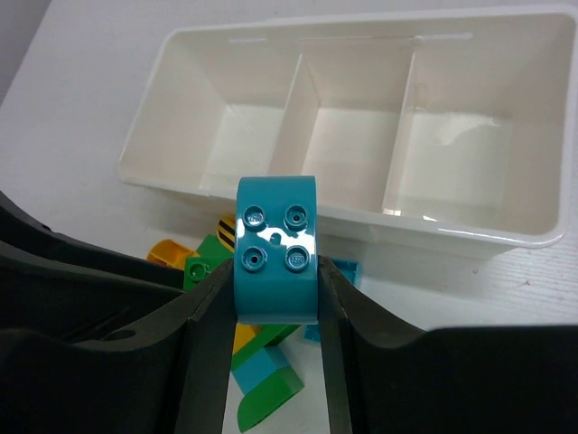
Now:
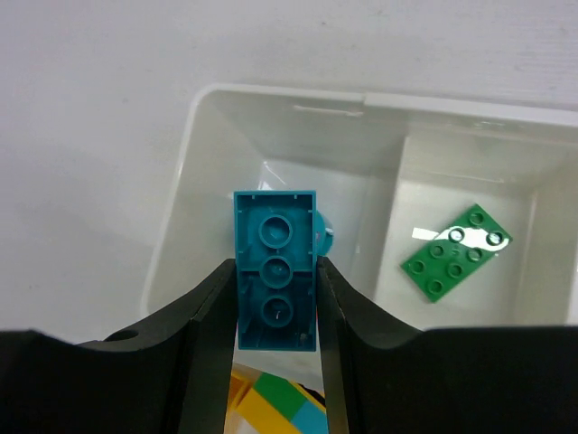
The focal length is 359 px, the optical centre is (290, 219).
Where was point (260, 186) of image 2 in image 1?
[222, 123]
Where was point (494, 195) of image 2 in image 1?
[385, 111]
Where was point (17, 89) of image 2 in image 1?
[62, 77]
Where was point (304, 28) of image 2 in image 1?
[262, 17]
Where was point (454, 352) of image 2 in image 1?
on the gripper
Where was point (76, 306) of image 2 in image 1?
[82, 222]
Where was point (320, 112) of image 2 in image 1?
[244, 43]
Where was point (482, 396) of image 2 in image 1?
on the gripper
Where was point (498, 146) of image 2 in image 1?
[358, 52]
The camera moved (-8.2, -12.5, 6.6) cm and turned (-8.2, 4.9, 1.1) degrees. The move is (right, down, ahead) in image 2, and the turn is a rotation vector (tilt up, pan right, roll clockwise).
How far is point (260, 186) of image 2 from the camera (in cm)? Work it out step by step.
Match in image 1: (222, 123)
Lens distortion: small
Corrected for the turn = (222, 123) rotated by (8.2, -4.9, -1.1) degrees = (183, 64)
Parallax in y = 64 − 186 = -122 px
Pixels from centre = 64 − 219 = -155 px
Depth = (focal length × move down − pixels from centre × move ahead) / parallax = (359 × (-12.5) − (-155) × 6.6) / (-122) = (-4487.5 − (-1023)) / (-122) = -3464.5 / (-122) = 28.4 cm
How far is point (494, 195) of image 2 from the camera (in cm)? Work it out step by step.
Match in image 1: (385, 111)
Lens distortion: small
Corrected for the turn = (385, 111) rotated by (8.2, -4.9, -1.1) degrees = (354, 53)
Parallax in y = 53 − 195 = -142 px
Pixels from centre = 53 − 219 = -166 px
Depth = (focal length × move down − pixels from centre × move ahead) / parallax = (359 × (-12.5) − (-166) × 6.6) / (-142) = (-4487.5 − (-1095.6)) / (-142) = -3391.9 / (-142) = 23.9 cm
